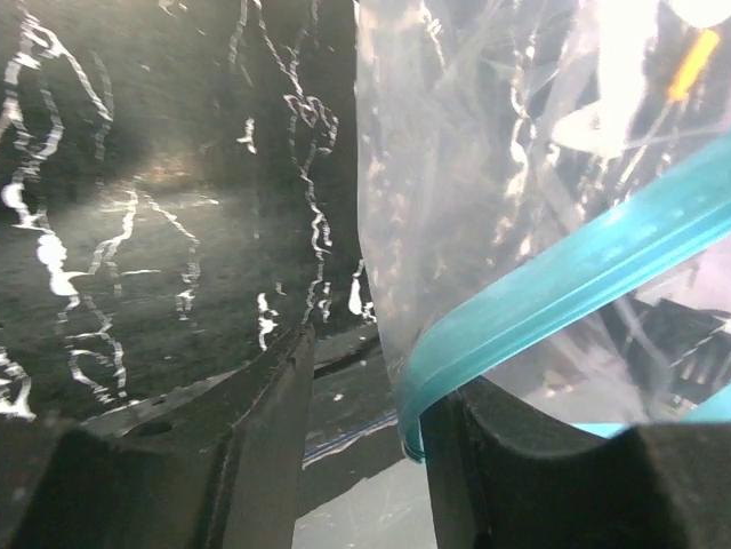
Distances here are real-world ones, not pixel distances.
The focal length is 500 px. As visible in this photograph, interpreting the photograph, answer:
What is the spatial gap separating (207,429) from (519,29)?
33.7cm

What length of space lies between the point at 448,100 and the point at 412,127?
3.2 cm

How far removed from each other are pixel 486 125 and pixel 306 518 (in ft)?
1.049

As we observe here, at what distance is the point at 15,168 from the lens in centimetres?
19.1

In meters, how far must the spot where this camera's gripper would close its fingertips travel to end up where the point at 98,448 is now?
0.112

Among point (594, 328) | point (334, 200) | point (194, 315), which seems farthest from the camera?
point (594, 328)

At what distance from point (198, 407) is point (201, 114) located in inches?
6.94

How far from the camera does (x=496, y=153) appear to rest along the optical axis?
0.357m

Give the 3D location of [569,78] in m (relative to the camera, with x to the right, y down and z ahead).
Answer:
(0.156, -0.150, 0.375)

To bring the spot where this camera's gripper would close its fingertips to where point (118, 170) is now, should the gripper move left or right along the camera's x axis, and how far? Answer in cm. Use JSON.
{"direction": "left", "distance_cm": 10.6}

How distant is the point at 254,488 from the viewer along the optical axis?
0.076 m

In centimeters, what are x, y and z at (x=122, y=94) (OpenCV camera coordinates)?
(-10.0, -7.4, 20.4)

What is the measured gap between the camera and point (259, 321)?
28.7cm

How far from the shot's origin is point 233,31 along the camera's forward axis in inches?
8.68

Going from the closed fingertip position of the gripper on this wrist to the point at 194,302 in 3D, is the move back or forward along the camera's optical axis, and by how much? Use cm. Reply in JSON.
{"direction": "forward", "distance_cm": 10.8}

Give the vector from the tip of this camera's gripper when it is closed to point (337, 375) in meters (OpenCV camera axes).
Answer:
(-0.018, 0.052, 0.196)

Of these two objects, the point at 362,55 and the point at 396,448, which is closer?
the point at 362,55

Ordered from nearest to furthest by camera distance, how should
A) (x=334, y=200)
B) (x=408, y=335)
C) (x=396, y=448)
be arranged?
1. (x=334, y=200)
2. (x=408, y=335)
3. (x=396, y=448)

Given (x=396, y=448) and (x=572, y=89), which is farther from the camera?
(x=396, y=448)

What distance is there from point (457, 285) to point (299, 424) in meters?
0.271

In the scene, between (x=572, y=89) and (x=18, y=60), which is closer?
(x=18, y=60)

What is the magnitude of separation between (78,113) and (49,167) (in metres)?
0.024

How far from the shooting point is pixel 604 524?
0.038 metres

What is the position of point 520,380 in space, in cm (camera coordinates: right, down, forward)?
(15.5, 10.6, 49.1)

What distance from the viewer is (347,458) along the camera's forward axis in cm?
38.0

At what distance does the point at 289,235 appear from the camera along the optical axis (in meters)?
0.278

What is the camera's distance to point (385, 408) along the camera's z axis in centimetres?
39.1
